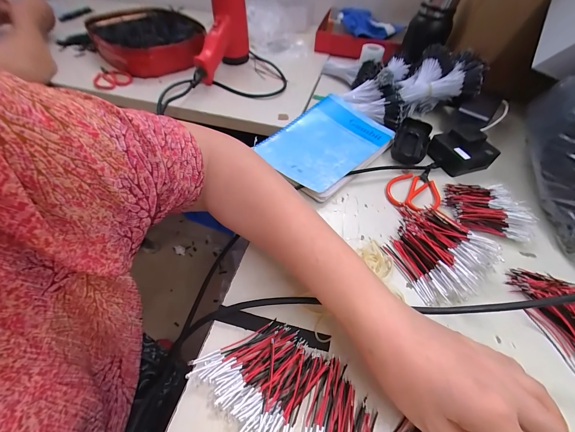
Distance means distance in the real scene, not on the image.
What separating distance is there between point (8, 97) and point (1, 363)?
0.542 ft

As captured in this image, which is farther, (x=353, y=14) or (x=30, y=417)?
(x=353, y=14)

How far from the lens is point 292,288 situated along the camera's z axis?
0.274m

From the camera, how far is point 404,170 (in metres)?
0.392

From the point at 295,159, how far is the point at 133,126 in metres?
0.238

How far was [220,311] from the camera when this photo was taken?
246 millimetres

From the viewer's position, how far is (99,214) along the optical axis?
0.181m

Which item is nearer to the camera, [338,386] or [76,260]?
[76,260]

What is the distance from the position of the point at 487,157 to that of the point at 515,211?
10.5 cm

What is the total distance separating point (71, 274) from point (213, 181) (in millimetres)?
137

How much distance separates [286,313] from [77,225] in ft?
0.632

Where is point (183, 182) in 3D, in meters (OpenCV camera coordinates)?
(-0.091, -0.030, 0.214)

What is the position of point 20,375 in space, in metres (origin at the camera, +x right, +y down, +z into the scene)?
(-0.184, 0.109, 0.167)

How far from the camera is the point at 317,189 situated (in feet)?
1.111

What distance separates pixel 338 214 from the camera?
0.335 metres

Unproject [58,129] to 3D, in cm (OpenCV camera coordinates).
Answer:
(-14.3, -5.4, 15.2)

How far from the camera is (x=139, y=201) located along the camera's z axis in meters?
0.199

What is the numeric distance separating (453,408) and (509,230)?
26.6 cm

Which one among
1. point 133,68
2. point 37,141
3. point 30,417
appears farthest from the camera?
point 133,68

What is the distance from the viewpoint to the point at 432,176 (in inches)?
15.54

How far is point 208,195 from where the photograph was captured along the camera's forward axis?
0.235 m

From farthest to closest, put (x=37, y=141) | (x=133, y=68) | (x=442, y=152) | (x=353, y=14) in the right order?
(x=353, y=14) > (x=133, y=68) > (x=442, y=152) > (x=37, y=141)
